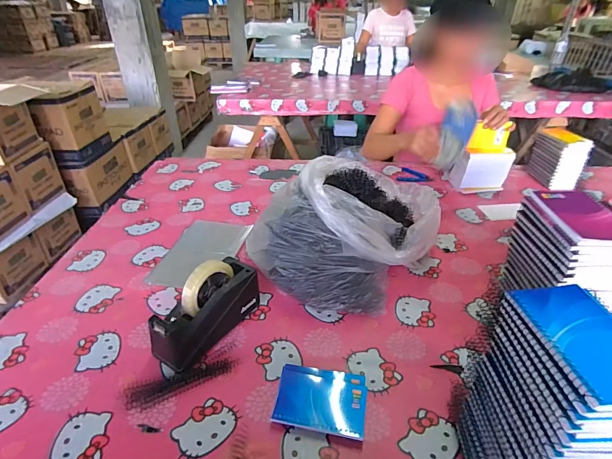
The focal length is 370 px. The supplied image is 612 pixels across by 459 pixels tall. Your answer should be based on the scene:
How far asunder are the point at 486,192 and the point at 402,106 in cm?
41.5

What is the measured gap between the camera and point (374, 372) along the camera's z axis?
620 mm

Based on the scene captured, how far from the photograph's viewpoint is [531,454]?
354mm

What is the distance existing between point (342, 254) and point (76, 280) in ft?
1.964

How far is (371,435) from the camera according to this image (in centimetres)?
53.4

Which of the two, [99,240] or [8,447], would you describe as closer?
[8,447]

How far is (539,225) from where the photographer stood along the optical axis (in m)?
0.510

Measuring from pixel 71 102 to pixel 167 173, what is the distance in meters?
1.447

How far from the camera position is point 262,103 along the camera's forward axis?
2.272 meters

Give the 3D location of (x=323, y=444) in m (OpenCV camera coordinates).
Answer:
(0.025, 0.304, 0.525)

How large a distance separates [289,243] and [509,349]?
0.417 meters

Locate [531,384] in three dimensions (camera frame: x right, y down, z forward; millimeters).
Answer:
(219, 150, 360)

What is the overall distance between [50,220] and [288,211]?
2043 millimetres

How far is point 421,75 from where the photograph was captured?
1.236 meters

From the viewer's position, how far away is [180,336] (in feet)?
1.960

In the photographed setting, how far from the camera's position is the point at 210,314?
2.102 ft

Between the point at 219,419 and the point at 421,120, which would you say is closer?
the point at 219,419

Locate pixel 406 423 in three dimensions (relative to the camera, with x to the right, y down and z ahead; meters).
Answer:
(0.149, 0.288, 0.549)

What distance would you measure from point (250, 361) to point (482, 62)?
1.196m

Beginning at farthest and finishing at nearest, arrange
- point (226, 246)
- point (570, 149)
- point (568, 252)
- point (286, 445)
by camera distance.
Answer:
point (570, 149), point (226, 246), point (286, 445), point (568, 252)

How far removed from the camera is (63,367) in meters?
0.632

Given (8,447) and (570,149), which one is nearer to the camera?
(8,447)

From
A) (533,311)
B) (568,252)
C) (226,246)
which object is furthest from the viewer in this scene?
(226,246)
